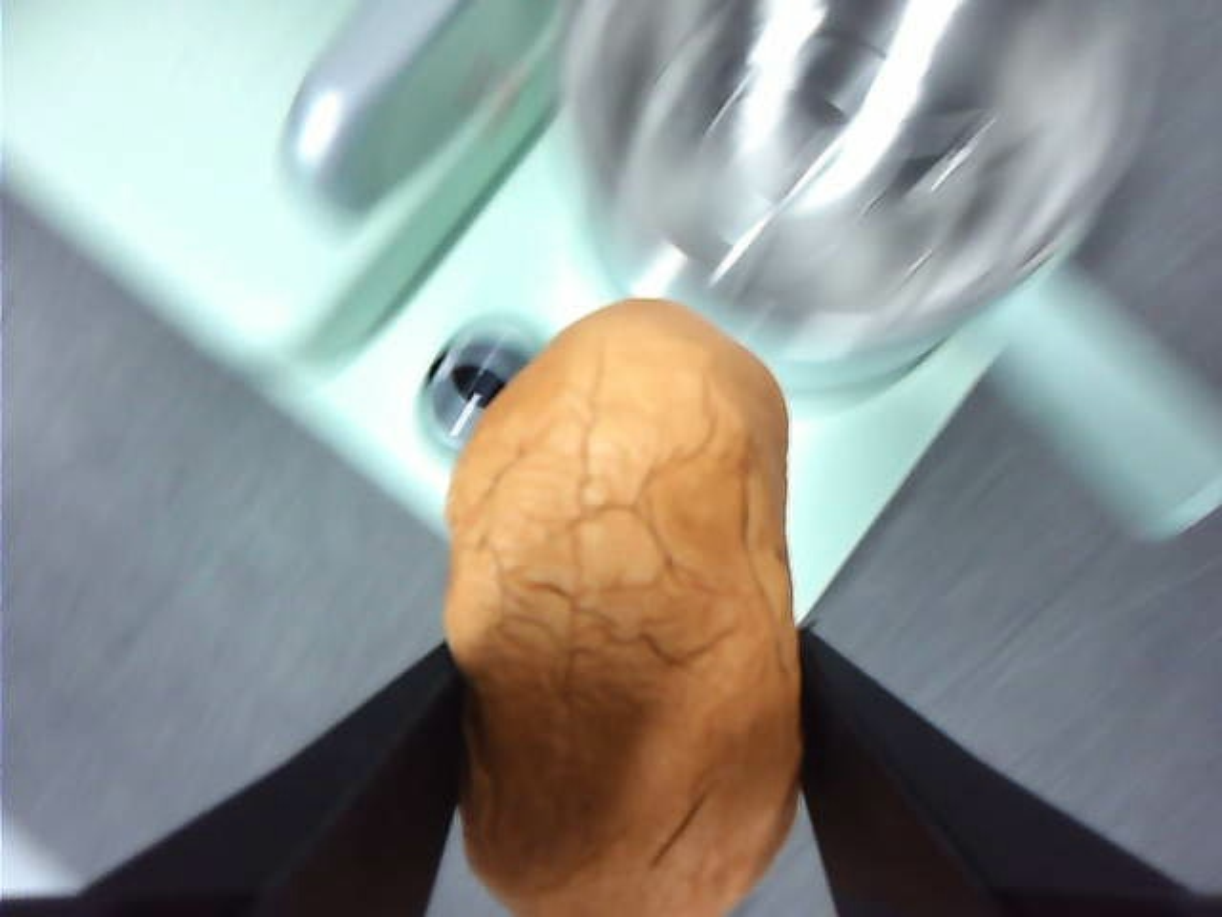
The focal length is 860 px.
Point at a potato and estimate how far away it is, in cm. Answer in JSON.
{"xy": [623, 705], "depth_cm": 10.5}
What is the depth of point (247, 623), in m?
0.35
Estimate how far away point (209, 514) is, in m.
0.36
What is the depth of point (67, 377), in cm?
37.1
